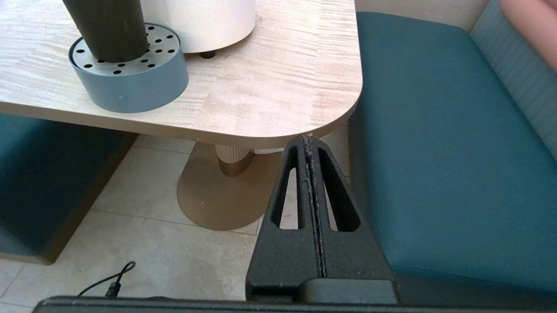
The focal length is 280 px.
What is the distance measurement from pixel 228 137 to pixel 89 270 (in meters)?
0.89

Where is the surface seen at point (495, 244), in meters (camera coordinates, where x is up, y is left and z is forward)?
(-0.182, -0.452, 0.580)

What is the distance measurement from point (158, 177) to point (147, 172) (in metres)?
0.06

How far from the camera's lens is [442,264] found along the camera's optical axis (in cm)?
54.7

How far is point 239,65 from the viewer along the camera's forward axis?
0.40 m

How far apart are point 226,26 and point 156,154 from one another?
95.0 cm

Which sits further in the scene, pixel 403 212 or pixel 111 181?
pixel 111 181

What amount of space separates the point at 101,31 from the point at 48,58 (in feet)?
0.64

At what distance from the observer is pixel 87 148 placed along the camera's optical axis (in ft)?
3.07

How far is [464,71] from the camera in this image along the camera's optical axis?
3.359 feet

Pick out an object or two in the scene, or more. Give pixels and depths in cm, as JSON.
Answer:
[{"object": "tray", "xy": [131, 82], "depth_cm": 29.3}, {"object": "cup", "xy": [109, 30], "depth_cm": 27.7}]

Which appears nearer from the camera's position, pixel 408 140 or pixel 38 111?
pixel 38 111

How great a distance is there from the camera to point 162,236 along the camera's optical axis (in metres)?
0.98

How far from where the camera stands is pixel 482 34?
1.28 m

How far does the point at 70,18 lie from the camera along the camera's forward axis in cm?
47.7

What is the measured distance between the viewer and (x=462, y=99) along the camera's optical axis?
3.002ft

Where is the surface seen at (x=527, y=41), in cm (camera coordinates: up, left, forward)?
(43.1, -91.6, 102.8)

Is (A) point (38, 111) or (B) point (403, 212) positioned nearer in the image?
(A) point (38, 111)
